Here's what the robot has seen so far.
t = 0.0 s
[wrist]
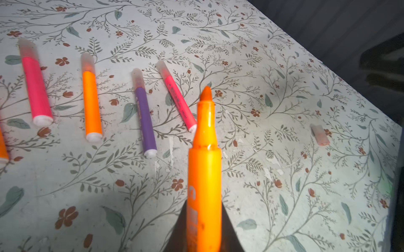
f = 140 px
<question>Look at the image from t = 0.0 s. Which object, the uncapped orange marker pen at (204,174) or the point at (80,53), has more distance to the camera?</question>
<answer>The point at (80,53).</answer>
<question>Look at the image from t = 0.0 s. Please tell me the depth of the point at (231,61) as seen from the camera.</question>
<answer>~31.9 cm.</answer>
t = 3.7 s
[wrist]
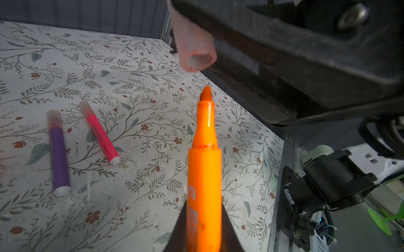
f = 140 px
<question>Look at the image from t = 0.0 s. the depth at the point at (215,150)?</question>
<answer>~6.1 cm.</answer>
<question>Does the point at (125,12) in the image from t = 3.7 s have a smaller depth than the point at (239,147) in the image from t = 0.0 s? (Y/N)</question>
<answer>N.</answer>
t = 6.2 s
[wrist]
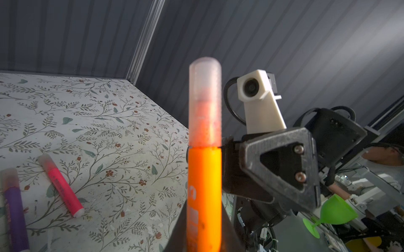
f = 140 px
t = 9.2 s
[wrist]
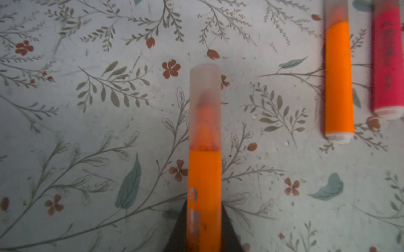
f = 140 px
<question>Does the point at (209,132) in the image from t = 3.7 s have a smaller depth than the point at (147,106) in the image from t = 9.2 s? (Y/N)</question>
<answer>Y.</answer>
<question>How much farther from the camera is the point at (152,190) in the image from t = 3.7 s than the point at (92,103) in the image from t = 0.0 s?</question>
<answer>5.0 cm.</answer>
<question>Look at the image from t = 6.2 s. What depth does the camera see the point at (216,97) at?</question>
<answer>~6.4 cm.</answer>
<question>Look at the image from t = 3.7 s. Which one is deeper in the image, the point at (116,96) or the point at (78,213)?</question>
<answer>The point at (116,96).</answer>
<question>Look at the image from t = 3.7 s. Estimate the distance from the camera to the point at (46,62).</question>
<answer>~29.6 cm.</answer>
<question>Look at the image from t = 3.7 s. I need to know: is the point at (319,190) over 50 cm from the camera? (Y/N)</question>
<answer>N.</answer>
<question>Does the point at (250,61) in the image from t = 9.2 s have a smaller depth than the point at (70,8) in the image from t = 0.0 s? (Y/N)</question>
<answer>Y.</answer>
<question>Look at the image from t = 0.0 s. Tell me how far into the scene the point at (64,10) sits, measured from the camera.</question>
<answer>~25.9 cm.</answer>
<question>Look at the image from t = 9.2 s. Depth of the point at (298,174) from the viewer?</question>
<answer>~10.6 cm.</answer>
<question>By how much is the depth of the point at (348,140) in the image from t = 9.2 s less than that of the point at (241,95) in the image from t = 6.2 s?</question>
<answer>8.3 cm.</answer>
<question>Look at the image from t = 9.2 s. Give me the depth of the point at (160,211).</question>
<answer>~9.8 cm.</answer>
